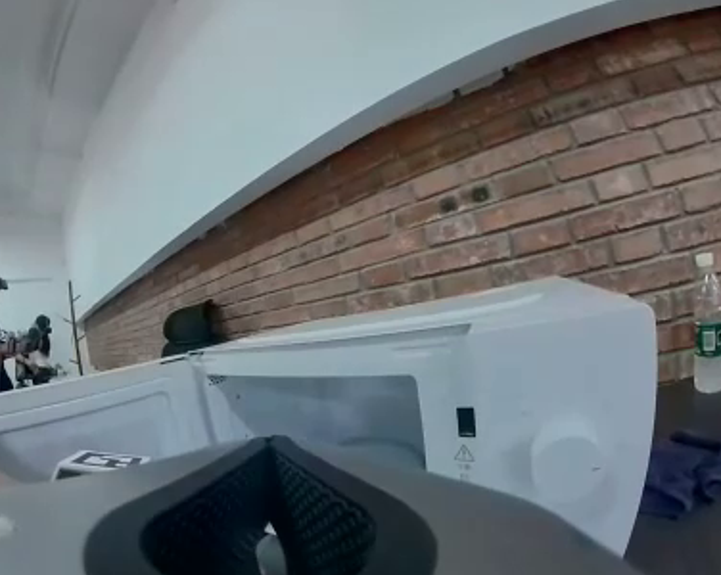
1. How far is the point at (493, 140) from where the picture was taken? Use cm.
60.0 cm
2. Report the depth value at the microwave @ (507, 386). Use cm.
16.0 cm
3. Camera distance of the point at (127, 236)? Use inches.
50.5 in
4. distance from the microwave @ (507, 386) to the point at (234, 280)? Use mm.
1033 mm
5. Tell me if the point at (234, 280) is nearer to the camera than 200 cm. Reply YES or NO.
YES
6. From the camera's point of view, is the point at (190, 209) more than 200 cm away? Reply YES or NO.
NO
